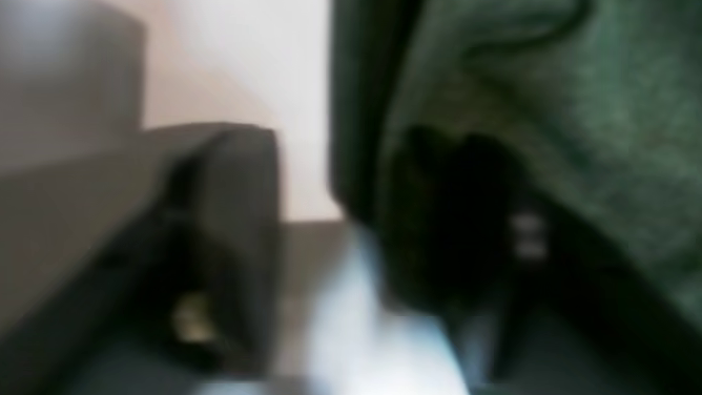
Input: Give me the range from the camera to point (337, 277).
Output: around 3.9 inches
Input: Give me the range from the camera to point (315, 268).
Output: around 3.9 inches
Input: Give me the range from the camera to point (652, 175).
Output: around 4.1 inches
Input: Give me the range from the camera to point (46, 195).
Output: around 3.8 inches
Input: Give me the range from the camera to point (615, 92).
Output: around 4.0 inches
Input: Give me the range from the camera to point (452, 56).
Output: around 3.8 inches
